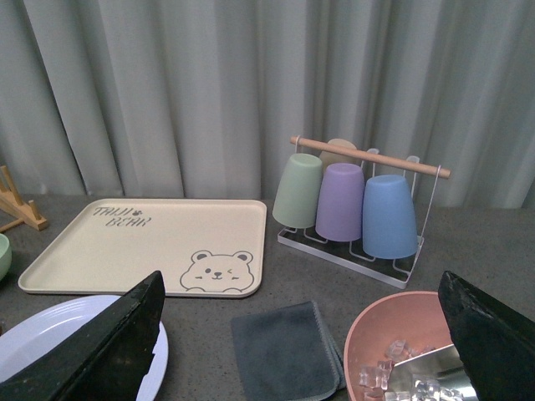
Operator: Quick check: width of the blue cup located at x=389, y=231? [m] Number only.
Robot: 0.070
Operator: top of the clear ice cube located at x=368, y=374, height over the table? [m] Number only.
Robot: 0.044
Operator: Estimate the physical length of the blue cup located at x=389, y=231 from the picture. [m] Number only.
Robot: 0.117
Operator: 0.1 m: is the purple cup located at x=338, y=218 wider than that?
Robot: No.
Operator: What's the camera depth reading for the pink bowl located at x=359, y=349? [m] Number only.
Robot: 0.346
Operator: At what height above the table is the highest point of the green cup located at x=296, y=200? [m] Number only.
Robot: 0.164
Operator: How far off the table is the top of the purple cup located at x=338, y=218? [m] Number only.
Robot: 0.166
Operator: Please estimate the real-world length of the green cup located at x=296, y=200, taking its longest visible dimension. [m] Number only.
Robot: 0.121
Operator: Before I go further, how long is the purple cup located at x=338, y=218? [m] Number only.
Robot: 0.118
